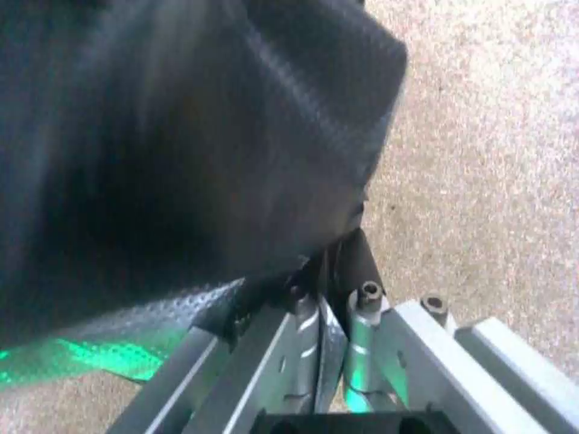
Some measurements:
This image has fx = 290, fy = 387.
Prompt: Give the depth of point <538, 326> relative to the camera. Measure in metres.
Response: Point <538, 326> has a depth from the camera of 0.274 meters.

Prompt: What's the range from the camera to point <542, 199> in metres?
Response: Point <542, 199> sits 0.301 meters from the camera.

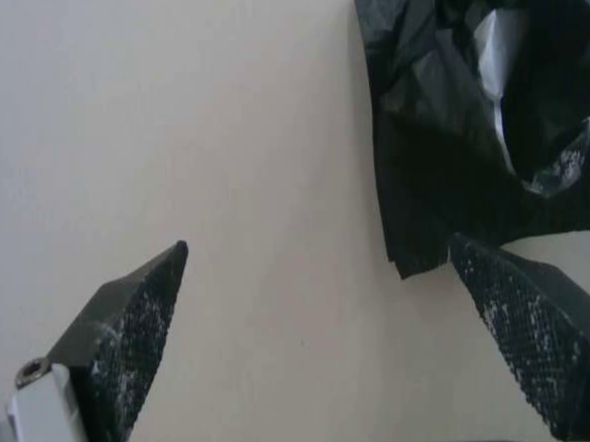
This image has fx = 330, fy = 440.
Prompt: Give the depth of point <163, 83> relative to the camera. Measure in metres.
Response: Point <163, 83> has a depth from the camera of 0.421 meters.

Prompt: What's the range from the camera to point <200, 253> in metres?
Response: Point <200, 253> sits 0.461 meters from the camera.

